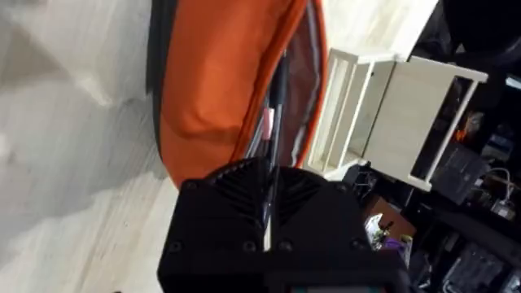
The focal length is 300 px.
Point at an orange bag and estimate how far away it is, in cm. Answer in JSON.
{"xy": [232, 36], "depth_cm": 19.4}
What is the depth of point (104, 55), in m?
0.205
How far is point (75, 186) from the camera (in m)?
0.232
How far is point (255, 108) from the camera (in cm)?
21.0
